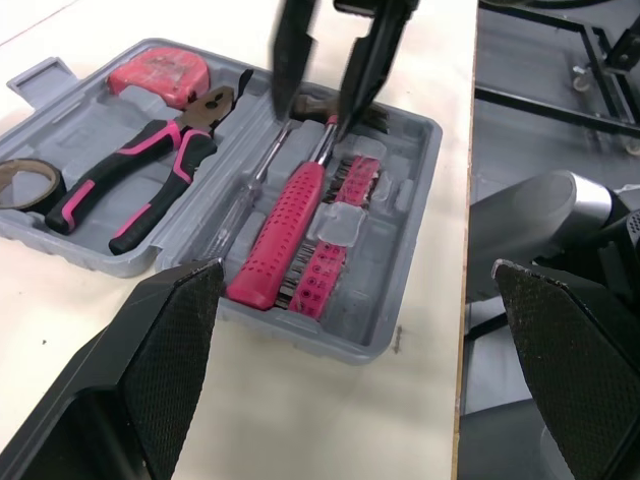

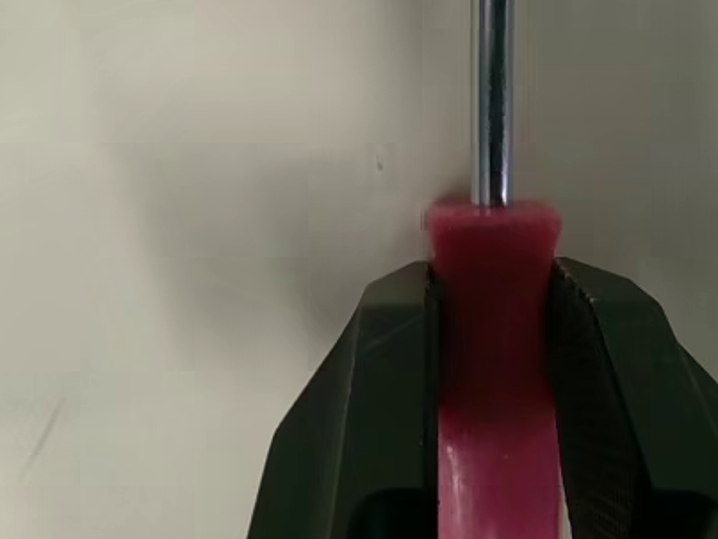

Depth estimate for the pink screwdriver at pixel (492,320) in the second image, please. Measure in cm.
8.9 centimetres.
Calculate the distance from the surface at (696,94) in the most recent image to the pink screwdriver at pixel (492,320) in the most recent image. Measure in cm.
4.5 centimetres.
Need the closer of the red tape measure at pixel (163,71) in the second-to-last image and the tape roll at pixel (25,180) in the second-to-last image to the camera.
The tape roll.
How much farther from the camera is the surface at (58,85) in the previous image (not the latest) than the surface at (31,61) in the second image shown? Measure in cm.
17.0 centimetres.
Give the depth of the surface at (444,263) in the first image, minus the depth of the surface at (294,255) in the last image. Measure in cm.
14.0 centimetres.
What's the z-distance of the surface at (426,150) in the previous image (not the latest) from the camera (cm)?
28.2 centimetres.
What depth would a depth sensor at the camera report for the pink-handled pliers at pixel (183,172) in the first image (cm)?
23.6 centimetres.
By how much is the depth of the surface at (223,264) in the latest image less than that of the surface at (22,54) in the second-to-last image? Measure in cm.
21.2 centimetres.
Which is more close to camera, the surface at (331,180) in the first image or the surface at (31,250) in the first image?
The surface at (31,250) in the first image.
